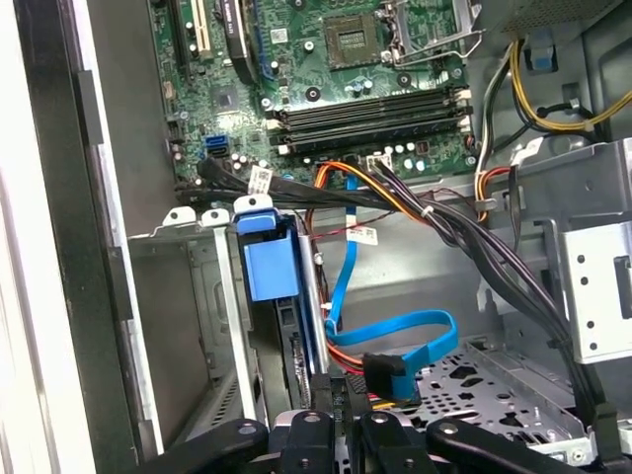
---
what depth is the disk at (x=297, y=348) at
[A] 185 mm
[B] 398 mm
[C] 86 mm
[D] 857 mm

A

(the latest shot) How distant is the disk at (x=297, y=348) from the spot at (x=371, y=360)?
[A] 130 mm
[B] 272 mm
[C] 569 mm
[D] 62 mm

D

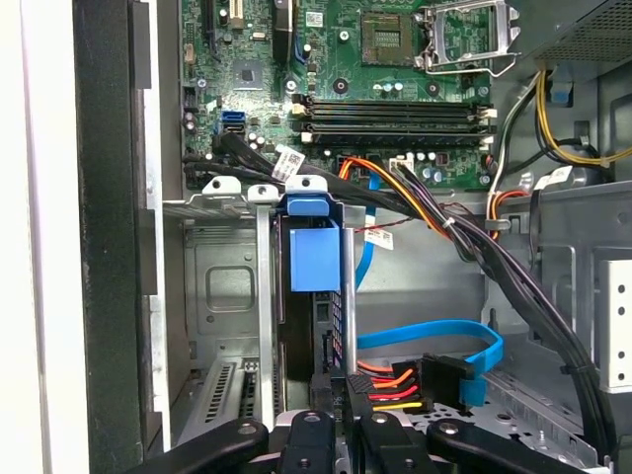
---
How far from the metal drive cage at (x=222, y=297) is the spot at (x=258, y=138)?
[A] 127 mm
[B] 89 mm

A

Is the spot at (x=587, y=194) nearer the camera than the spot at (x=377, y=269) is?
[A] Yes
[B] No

A

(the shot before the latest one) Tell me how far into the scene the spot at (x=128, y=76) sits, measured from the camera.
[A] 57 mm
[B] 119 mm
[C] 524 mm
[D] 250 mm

D

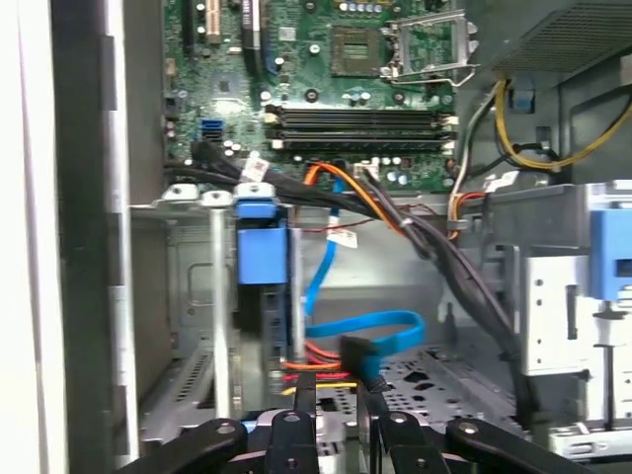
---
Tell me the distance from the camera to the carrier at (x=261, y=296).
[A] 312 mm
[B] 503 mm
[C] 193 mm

C

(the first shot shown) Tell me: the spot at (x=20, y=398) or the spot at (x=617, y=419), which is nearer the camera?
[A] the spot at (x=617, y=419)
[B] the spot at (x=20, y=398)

A

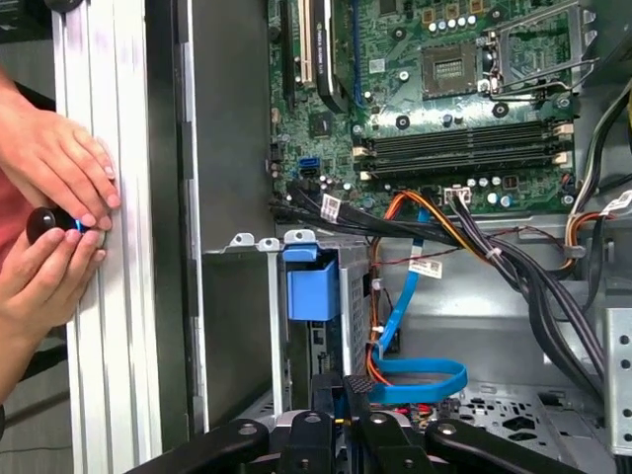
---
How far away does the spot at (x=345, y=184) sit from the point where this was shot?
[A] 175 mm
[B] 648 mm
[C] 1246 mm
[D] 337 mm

D

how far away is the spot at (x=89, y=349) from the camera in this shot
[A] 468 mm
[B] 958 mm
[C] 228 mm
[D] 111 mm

A

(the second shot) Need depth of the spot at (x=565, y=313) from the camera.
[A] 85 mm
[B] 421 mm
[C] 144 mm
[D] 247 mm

D

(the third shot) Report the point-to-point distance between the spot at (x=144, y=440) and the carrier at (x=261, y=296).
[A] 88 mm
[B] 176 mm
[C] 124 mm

A

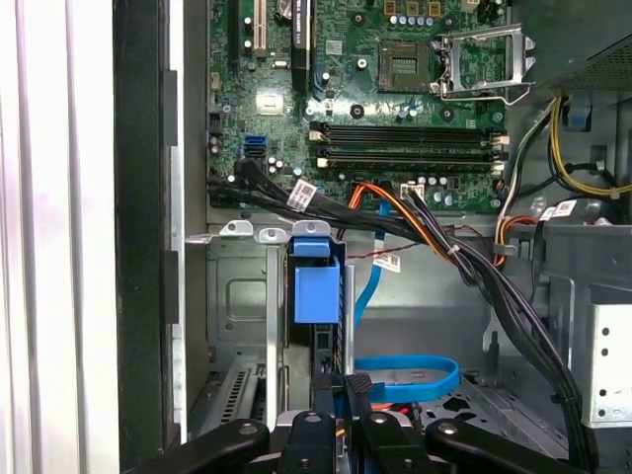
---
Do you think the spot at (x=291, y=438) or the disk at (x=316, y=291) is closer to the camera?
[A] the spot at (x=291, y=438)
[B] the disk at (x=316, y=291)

A

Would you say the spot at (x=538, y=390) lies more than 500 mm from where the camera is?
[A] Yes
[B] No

B

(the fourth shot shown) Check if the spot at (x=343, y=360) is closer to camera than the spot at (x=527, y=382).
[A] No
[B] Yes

B

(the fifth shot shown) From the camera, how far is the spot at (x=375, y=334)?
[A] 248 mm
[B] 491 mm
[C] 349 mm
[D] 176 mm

C

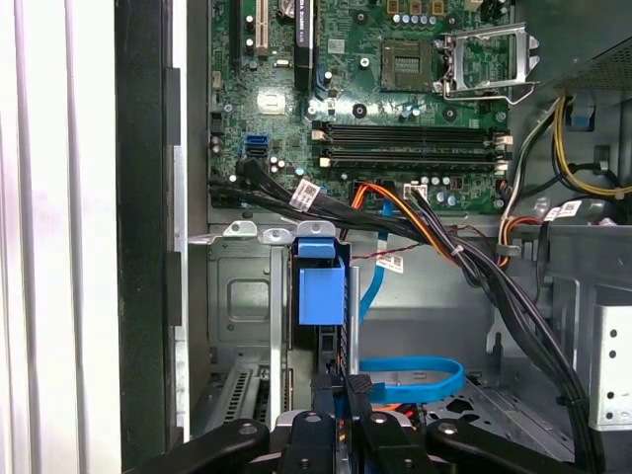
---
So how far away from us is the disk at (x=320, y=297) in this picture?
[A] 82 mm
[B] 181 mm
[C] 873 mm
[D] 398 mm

B

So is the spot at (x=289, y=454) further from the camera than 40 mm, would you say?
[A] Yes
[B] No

A

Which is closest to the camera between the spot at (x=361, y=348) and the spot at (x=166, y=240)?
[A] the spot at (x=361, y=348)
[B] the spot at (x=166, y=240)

B

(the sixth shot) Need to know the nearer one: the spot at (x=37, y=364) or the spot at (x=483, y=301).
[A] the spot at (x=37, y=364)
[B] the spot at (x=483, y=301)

A

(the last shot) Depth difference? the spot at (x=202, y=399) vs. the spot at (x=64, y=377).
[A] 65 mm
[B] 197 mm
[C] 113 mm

C

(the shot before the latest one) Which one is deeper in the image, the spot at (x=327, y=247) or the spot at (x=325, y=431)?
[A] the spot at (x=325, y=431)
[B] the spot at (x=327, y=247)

B

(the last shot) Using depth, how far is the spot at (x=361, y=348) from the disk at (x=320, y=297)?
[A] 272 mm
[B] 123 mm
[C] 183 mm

C

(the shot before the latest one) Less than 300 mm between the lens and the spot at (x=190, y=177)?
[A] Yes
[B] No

A

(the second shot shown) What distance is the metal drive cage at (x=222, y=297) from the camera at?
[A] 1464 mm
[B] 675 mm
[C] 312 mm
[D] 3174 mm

C

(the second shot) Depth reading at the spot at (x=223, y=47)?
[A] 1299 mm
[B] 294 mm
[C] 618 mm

B

